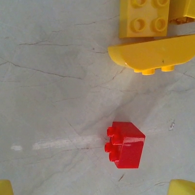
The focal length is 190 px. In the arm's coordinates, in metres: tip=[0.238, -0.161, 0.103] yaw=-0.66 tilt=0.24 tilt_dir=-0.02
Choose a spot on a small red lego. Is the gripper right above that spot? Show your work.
Small red lego: at (126, 144)
Going straight down, the gripper lands at: (70, 127)
Error right in the image ≈ 0.042 m
Error up in the image ≈ -0.007 m
Image right, in the arm's axes = (cos(yaw), sin(yaw)) = (cos(-0.66), sin(-0.66)) = (0.790, -0.613)
Image up, in the arm's axes = (-sin(yaw), cos(yaw)) = (0.613, 0.790)
Move = error right × image right + error up × image up = 0.042 × (0.790, -0.613) + (-0.007) × (0.613, 0.790) = (0.029, -0.031) m
Goal = tip + move = (0.238, -0.161) + (0.029, -0.031) = (0.267, -0.192) m
Distance to move = √(0.029² + (-0.031)²) = 0.042 m
Lined up (within 0.02 m)? 0.042 ≥ 0.02, so no
